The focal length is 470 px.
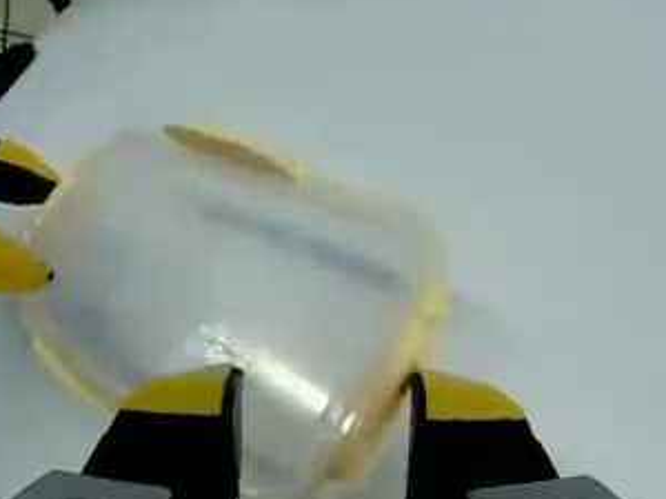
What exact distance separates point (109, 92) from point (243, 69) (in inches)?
5.23

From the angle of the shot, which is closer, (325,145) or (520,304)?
(520,304)

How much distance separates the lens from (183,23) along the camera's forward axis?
38.1 centimetres

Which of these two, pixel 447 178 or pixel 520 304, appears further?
pixel 447 178

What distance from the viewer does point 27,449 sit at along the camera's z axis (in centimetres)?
21.3

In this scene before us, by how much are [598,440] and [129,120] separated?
35.7cm

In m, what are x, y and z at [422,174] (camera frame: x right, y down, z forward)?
(0.047, -0.038, 0.238)

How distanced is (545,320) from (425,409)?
0.113 meters

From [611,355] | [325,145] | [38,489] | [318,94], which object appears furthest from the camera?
[318,94]

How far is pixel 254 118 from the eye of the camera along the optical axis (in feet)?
0.950

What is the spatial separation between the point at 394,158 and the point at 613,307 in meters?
0.136

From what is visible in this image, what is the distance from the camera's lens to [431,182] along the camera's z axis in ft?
0.766

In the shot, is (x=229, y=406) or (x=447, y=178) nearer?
(x=229, y=406)

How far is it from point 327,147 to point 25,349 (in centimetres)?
22.8

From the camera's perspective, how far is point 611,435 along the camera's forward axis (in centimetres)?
15.6

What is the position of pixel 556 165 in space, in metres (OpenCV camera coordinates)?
(0.114, -0.039, 0.219)

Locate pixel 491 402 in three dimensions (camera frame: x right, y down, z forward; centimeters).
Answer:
(3.5, 3.5, 9.8)

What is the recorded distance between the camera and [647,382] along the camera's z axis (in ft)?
0.526

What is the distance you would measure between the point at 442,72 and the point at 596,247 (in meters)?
0.143

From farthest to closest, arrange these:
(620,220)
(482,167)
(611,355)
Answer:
(482,167), (620,220), (611,355)

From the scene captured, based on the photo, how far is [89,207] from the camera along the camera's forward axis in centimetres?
20.0

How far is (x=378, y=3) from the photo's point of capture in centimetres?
32.0

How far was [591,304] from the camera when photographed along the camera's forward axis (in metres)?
0.184
